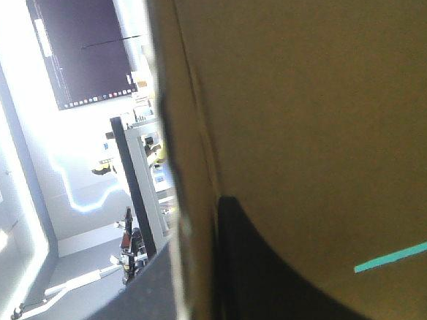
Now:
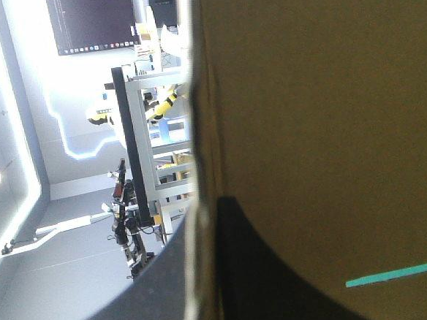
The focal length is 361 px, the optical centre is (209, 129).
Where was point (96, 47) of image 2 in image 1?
[95, 99]
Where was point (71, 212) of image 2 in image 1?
[80, 268]
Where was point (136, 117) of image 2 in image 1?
[138, 163]
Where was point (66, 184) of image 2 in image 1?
[74, 239]
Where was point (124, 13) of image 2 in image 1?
[120, 63]
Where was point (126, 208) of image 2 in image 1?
[136, 258]
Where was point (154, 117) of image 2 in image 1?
[157, 161]
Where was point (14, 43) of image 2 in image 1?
[15, 103]
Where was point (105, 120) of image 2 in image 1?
[108, 169]
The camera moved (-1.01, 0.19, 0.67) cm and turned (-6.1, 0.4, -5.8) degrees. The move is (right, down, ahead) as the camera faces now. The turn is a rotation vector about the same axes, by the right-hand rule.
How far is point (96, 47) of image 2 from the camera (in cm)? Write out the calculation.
Same point in image 1: (95, 99)
Lens distortion: small
Without the rotation = (95, 99) rotated by (6.1, -0.4, 5.8) degrees = (96, 48)
Shift in y = 48 - 47 = 1 px, too small to triangulate
Depth ≈ 576.2 cm
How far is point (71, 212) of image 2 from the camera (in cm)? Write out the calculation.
Same point in image 1: (80, 268)
Lens distortion: small
Without the rotation = (80, 268) rotated by (6.1, -0.4, 5.8) degrees = (70, 213)
Shift in x = 70 - 71 = -1 px, too small to triangulate
Depth ≈ 561.9 cm
